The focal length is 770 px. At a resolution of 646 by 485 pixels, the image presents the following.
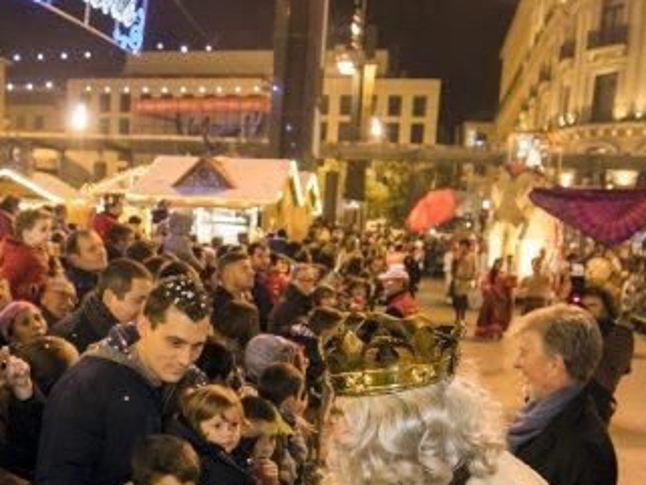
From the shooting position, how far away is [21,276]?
6743mm

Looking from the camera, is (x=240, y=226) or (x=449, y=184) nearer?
(x=240, y=226)

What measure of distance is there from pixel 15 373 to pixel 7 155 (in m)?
63.7

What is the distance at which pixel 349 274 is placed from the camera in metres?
13.8

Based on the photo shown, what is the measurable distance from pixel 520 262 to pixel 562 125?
1542 inches

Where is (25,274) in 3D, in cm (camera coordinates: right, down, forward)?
(-272, 30, 676)

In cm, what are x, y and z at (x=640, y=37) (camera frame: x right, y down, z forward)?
(1757, -1109, 4762)

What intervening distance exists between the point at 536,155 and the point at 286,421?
23.6 meters

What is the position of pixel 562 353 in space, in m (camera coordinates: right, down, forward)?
(1.18, 0.57, 3.93)

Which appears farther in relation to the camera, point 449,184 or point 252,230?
point 449,184

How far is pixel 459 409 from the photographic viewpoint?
182 cm

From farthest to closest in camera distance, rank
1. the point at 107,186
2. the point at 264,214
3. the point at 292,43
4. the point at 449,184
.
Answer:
the point at 449,184, the point at 292,43, the point at 107,186, the point at 264,214

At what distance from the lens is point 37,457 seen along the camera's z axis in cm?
353

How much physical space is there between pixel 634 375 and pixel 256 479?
11.9 m

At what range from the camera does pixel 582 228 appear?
41.5 feet

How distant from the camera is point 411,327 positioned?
6.18 ft

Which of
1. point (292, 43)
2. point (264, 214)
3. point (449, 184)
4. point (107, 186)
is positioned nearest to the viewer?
point (264, 214)

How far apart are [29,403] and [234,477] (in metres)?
1.19

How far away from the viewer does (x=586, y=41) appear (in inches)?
1994

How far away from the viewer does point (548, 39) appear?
61.8 metres

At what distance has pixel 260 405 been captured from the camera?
4588 millimetres

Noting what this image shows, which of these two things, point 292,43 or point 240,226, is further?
point 292,43

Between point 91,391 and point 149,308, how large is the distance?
0.50m
